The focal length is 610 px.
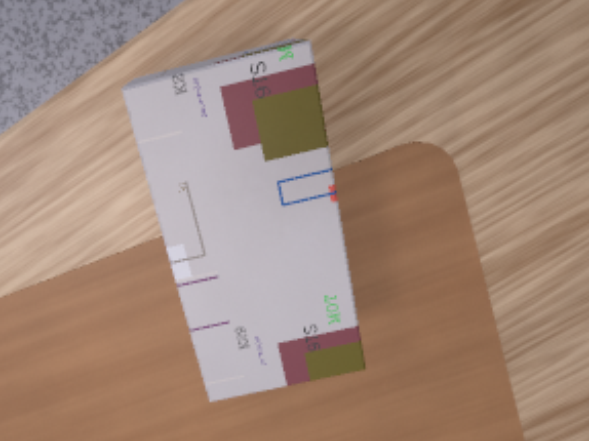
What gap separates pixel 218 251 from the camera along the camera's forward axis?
0.19 metres

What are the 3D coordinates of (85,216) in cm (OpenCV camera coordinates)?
(-7.9, -0.2, 22.2)

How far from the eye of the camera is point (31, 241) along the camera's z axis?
22.2 cm

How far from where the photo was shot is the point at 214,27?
0.21m

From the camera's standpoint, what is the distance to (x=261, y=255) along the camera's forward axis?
19.5cm

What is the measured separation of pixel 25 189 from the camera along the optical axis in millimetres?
216

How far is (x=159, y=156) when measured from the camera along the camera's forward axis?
180 mm

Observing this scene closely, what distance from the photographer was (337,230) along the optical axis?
0.20 meters

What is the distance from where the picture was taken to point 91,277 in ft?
0.75

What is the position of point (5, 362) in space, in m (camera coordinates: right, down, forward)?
(-0.120, 0.058, 0.234)

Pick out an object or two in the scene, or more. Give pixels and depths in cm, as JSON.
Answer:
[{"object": "box", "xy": [249, 216], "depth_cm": 19.0}]
